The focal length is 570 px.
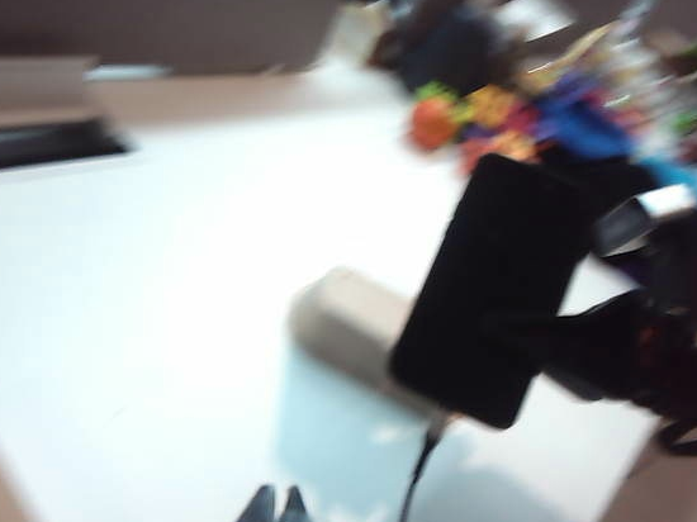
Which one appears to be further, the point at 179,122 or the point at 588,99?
the point at 588,99

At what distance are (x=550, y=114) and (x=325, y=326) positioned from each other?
65.8 centimetres

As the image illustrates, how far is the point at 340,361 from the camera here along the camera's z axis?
50.8cm

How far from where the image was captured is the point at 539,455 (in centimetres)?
53.4

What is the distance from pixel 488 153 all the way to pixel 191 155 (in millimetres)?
399

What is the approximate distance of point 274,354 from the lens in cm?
49.2

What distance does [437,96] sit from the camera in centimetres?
100.9

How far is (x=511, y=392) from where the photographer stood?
13.17 inches

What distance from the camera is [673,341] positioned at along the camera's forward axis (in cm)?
30.2

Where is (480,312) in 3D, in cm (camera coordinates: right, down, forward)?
(7.9, 3.1, 34.3)

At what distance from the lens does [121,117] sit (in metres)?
0.656

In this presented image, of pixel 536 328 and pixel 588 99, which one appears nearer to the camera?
pixel 536 328

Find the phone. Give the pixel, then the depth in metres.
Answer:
(497, 290), 0.345 metres

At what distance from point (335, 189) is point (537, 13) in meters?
0.667

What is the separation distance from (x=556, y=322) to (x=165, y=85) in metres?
0.605

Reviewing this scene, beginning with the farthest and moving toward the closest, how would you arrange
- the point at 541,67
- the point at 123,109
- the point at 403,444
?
the point at 541,67 → the point at 123,109 → the point at 403,444

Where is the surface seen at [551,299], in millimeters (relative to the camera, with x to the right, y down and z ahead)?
(120, 23, 343)

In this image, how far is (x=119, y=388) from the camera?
0.410 meters
